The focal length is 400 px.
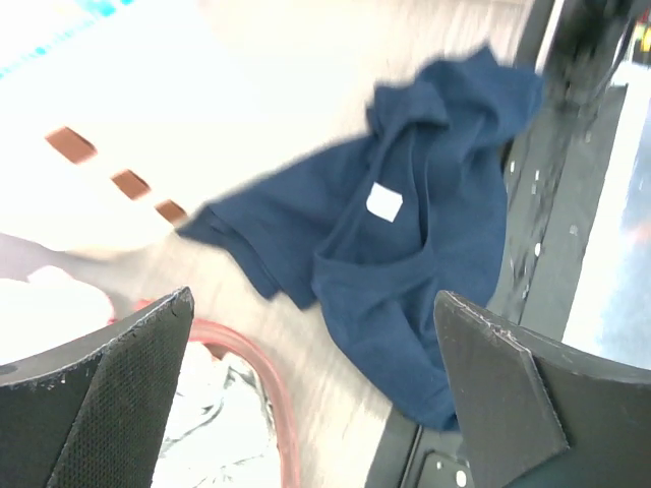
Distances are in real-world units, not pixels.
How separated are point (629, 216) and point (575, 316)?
12.8cm

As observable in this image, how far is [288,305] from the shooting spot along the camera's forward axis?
17.88 inches

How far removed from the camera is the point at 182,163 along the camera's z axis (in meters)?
0.399

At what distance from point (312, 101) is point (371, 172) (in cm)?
18.1

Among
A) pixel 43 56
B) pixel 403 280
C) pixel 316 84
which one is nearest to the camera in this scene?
pixel 43 56

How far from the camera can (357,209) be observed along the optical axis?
1.288 ft

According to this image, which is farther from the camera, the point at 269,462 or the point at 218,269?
the point at 218,269

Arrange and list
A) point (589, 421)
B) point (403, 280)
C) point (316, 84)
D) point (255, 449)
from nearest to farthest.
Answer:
point (589, 421), point (255, 449), point (403, 280), point (316, 84)

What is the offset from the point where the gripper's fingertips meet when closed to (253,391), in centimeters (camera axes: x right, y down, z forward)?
(-6.0, 11.0, 20.0)

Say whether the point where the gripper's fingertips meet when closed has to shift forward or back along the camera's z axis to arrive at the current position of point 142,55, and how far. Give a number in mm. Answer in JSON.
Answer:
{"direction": "forward", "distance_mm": 126}

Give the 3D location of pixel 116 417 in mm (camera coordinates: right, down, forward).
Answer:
(-48, 39, 90)

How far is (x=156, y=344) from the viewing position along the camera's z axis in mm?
112

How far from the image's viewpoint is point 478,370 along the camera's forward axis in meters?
0.108

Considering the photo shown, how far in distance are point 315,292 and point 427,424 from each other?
6.46 inches

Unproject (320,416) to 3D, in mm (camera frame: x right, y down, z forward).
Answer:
(-6, 180, 420)

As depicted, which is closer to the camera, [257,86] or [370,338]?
[370,338]

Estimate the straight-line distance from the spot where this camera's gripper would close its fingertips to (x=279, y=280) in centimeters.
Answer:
28.5

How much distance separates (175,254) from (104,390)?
42.7 cm

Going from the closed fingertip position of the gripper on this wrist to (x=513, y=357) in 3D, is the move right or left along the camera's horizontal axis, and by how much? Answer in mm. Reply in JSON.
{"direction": "right", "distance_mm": 45}

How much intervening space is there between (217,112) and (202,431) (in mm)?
277

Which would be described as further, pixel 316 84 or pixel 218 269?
pixel 316 84

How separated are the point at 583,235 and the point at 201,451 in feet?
1.414

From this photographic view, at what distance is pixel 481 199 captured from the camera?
420 mm

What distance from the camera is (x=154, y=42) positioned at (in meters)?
0.271

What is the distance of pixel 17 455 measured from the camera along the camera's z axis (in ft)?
0.203

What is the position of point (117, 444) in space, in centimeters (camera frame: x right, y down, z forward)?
(-4.8, 4.5, 9.0)

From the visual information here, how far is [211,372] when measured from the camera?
0.362m
